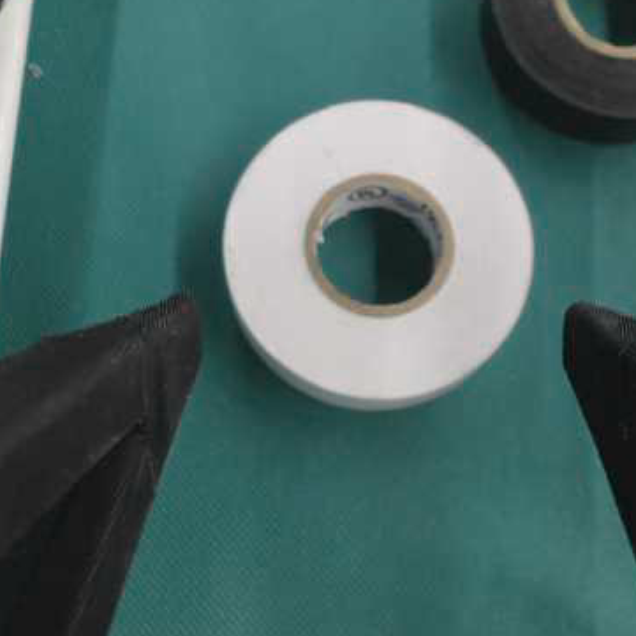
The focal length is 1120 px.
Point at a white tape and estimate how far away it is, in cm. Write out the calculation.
Pixel: (476, 259)
Endpoints: (320, 110), (435, 396)
Size in pixels = √((435 - 320)² + (396 - 110)²) = 308 px
Physical size ≈ 7.6 cm
Depth = focal length × physical size / size in pixels = 1120 × 7.6 / 308 = 27.6 cm
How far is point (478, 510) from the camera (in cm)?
27.3
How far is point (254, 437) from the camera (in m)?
0.27
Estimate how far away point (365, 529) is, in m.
0.27
